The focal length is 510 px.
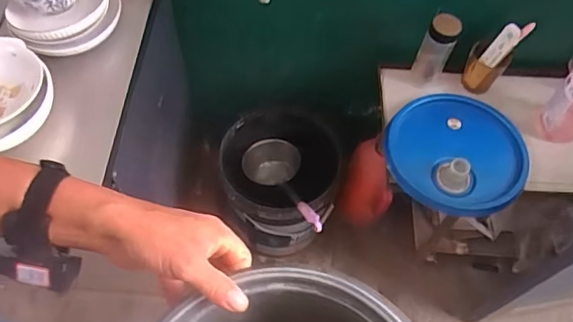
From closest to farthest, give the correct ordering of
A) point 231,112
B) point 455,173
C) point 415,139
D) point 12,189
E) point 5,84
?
1. point 12,189
2. point 5,84
3. point 455,173
4. point 415,139
5. point 231,112

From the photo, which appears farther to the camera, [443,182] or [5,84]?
[443,182]

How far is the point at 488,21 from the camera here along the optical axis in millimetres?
1378

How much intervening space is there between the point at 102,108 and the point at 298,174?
28.55 inches

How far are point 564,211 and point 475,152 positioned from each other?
0.291m

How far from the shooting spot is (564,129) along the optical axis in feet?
3.706

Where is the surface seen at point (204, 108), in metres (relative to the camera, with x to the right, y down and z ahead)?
(-0.253, -0.161, 1.555)

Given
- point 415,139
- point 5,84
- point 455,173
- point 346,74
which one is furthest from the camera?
point 346,74

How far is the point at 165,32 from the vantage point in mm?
1136

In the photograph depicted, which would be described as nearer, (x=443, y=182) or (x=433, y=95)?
(x=443, y=182)

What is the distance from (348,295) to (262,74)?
95.2 cm

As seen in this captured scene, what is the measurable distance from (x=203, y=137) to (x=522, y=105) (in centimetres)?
95.7

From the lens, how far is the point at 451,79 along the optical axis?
4.092 ft

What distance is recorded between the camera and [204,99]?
1518mm

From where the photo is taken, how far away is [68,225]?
420mm

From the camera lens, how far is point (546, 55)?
1.428 m

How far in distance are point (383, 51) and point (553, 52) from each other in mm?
535

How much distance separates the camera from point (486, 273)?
4.940ft

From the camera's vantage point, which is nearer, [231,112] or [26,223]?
[26,223]

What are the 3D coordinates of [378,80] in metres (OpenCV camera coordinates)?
(0.230, -0.201, 1.272)

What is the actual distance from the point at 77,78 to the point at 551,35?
119.7cm

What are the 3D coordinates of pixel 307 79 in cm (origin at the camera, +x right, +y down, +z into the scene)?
(5.3, -20.9, 130.0)

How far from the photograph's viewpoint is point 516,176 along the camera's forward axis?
1087 mm
